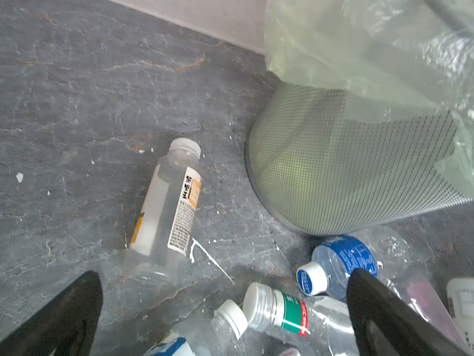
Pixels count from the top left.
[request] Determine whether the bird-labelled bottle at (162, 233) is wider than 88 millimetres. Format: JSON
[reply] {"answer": false}
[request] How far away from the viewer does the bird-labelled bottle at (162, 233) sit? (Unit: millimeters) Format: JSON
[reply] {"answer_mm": 243}
